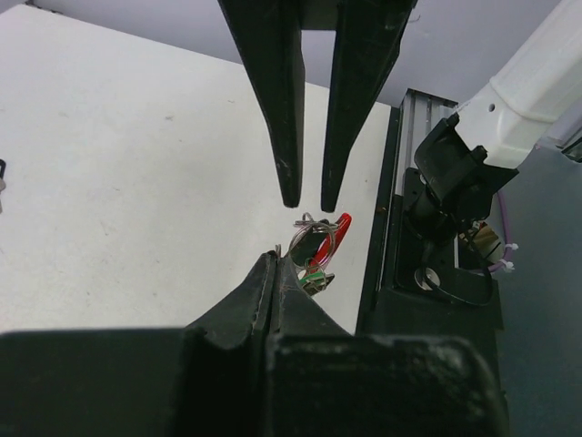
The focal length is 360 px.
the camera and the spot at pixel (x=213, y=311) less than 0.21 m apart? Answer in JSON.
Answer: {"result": true}
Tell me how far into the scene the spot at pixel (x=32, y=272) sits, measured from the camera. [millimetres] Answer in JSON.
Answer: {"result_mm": 359}
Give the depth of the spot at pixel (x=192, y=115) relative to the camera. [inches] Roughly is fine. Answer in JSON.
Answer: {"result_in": 21}
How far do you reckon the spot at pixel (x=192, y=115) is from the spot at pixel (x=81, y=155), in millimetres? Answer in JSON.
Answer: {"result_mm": 161}
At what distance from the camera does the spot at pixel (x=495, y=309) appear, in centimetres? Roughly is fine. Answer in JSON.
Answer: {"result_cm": 41}
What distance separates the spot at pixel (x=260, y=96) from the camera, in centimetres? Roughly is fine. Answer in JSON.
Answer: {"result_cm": 12}
